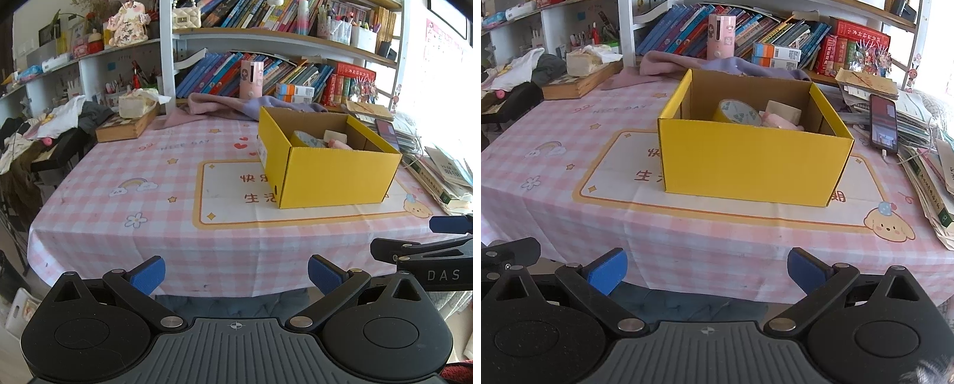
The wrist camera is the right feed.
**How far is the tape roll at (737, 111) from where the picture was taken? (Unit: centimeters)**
Estimated at 42.7 centimeters.

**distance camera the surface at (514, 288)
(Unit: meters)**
Somewhere near 0.061 meters.

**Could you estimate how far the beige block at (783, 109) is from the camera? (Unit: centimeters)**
Depth: 42.0 centimeters.

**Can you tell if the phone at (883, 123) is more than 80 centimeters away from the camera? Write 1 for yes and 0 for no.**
0

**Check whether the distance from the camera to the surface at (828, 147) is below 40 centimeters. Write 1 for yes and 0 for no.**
1

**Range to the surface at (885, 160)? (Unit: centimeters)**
The surface at (885, 160) sits about 48.1 centimeters away.

